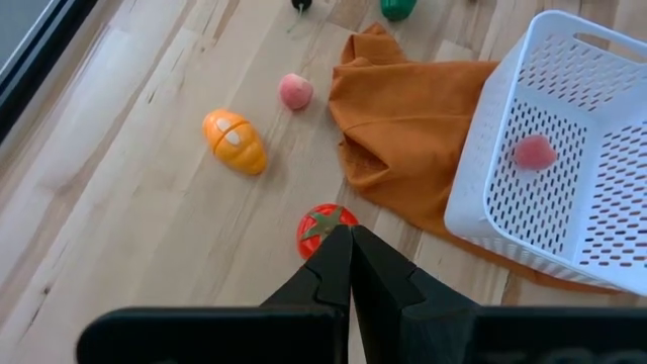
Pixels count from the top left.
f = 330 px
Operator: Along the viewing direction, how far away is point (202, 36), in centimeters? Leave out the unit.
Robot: 34.5
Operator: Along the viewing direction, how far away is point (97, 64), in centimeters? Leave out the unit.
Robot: 33.2
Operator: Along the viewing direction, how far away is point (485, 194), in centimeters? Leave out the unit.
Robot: 21.8
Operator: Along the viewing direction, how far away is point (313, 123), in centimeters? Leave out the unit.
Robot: 32.9
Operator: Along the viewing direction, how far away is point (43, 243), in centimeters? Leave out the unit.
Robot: 29.2
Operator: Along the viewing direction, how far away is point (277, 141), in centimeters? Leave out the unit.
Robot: 32.3
